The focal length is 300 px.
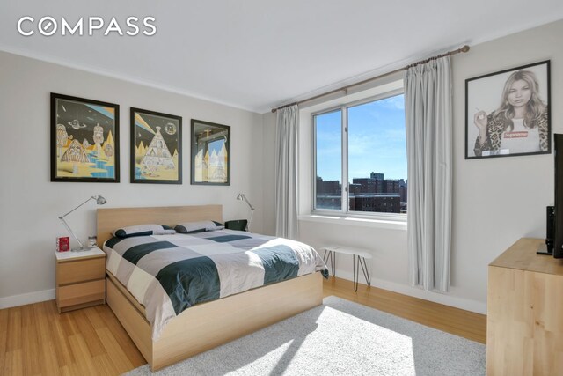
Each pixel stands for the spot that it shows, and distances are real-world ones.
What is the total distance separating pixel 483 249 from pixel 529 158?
89cm

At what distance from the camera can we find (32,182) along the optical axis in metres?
3.05

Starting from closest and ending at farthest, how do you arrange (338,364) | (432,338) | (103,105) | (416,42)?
1. (338,364)
2. (432,338)
3. (416,42)
4. (103,105)

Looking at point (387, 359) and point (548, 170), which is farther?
point (548, 170)

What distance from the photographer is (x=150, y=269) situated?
217 centimetres

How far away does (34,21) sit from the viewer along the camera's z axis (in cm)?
250

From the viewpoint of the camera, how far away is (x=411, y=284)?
3.17 metres

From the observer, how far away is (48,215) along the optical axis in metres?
3.15

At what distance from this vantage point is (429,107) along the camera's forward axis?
303 cm

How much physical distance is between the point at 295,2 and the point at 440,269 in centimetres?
277

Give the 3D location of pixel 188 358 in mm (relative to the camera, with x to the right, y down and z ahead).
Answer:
(-634, 1166, 2016)

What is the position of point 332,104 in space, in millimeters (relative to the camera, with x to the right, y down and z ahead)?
(746, -1232, 4352)

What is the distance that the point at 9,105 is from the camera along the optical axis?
295 centimetres

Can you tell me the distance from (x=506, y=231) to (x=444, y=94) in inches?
55.4

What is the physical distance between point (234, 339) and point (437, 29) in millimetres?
3130

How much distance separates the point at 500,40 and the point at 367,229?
233cm

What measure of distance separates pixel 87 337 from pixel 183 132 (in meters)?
2.73

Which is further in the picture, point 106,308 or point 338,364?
point 106,308

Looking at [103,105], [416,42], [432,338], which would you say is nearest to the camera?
[432,338]

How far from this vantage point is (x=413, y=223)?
314 centimetres

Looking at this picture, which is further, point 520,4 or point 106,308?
point 106,308

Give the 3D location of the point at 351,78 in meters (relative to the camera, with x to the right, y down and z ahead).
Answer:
(0.89, -1.39, 3.76)

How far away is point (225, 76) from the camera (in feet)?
12.1
